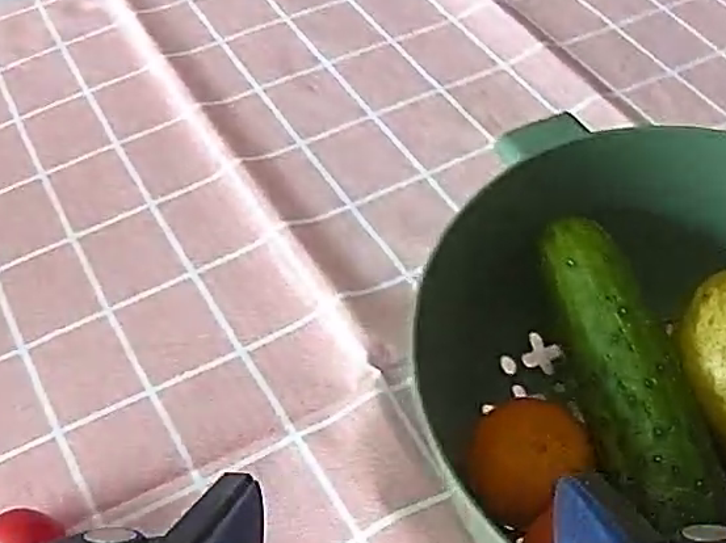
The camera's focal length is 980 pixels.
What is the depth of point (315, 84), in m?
0.474
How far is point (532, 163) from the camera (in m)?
0.328
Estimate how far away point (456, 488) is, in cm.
24.7
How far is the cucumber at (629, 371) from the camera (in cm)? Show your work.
Physical size ≈ 3.7 cm
Opposite edges: (573, 394), (679, 353)
Apparent size = √((679 - 573)² + (394 - 353)²) = 114 px
Distance from the camera = focal length · physical size / apparent size = 980 · 3.7 / 114 = 31.8 cm
